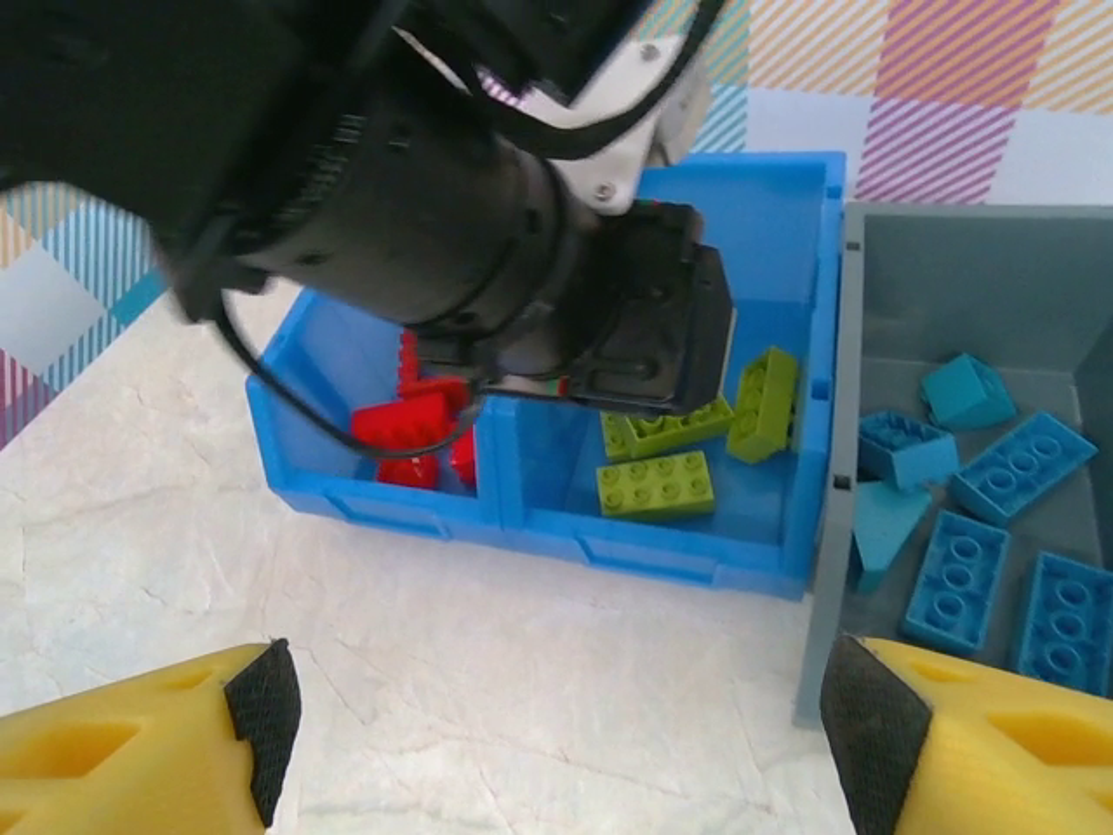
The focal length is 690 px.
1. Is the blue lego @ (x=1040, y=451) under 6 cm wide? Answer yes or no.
Yes
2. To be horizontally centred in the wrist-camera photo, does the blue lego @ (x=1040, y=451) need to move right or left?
Left
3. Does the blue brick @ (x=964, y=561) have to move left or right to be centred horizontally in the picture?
Left
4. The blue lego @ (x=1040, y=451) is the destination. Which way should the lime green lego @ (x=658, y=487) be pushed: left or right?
Right
